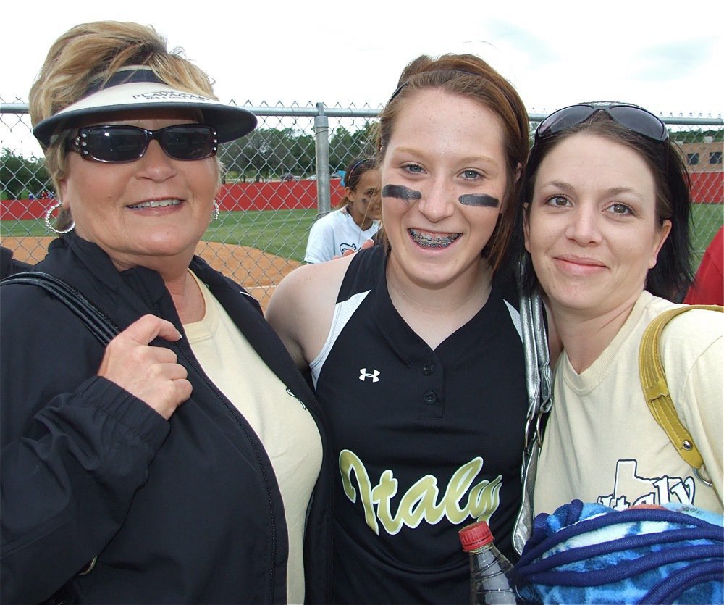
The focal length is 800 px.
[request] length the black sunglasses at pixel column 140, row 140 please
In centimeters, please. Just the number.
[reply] 13.9
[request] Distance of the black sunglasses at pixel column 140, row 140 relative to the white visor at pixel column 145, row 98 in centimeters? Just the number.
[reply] 4.1
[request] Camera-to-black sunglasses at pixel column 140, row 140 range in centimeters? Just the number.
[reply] 74.3
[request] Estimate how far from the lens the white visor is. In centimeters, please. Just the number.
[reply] 72.1
